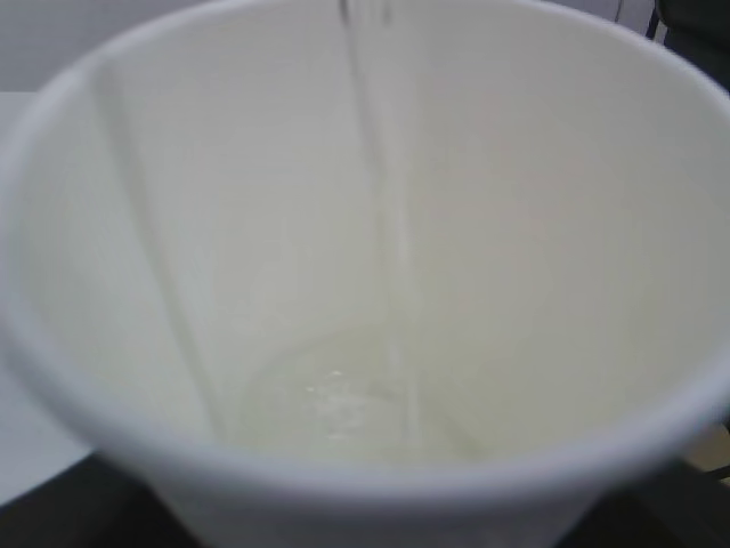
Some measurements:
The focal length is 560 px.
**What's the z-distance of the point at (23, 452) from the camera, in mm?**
245

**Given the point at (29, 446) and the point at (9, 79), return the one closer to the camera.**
point at (29, 446)

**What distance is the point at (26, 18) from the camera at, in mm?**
571

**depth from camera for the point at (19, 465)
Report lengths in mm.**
240

